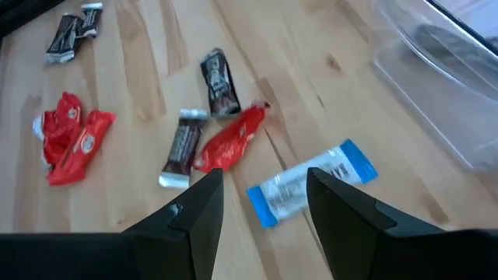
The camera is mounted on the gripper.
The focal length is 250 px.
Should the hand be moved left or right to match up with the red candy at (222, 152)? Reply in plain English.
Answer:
To reach the red candy at (222, 152), the hand has to go left.
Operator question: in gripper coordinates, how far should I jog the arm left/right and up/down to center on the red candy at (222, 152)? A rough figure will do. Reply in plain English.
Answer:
The in-plane displacement from the gripper axis to the red candy at (222, 152) amounts to 3 cm left and 3 cm down.
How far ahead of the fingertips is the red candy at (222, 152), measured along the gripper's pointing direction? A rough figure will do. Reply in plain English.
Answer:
To be level with the red candy at (222, 152), the gripper must still advance 10 cm.
